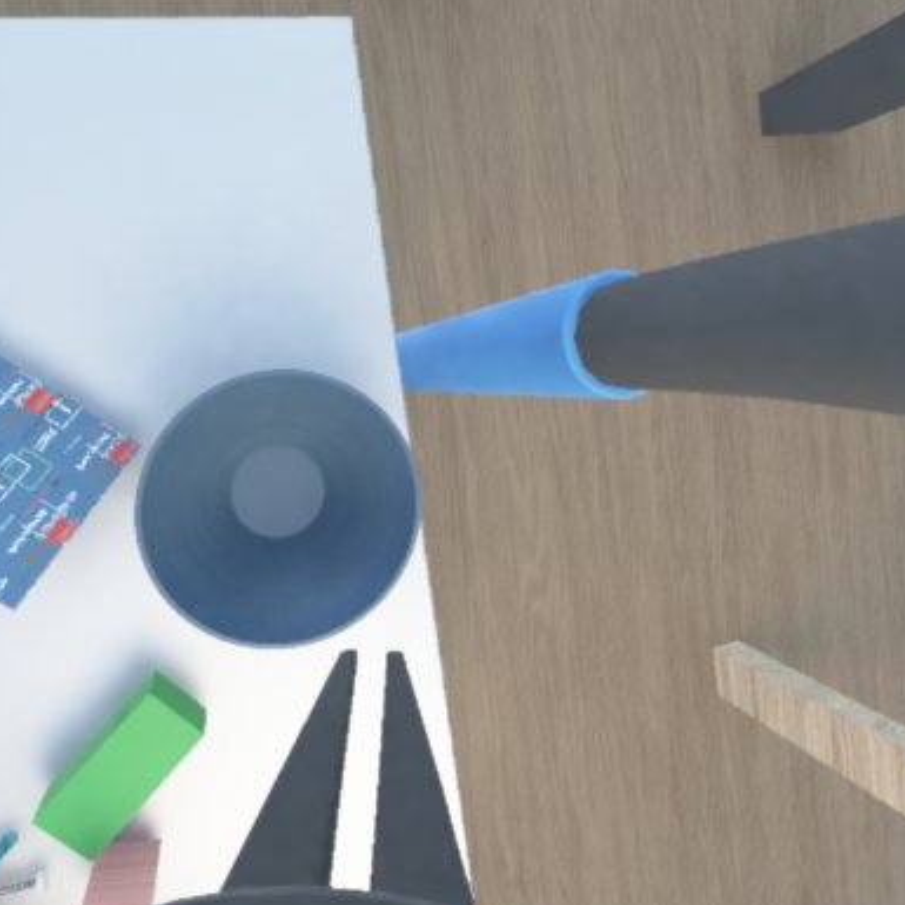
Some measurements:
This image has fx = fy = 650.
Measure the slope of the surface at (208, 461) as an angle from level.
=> 51°
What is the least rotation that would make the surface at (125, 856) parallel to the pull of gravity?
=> 0°
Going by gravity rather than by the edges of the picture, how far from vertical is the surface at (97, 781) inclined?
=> 90°
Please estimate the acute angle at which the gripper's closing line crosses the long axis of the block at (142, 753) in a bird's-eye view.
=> 46°
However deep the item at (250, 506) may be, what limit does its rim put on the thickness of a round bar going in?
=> 0.147 metres
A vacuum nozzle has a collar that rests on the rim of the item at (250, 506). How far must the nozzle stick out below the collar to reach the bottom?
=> 0.062 metres
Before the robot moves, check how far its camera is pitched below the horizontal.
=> 70°
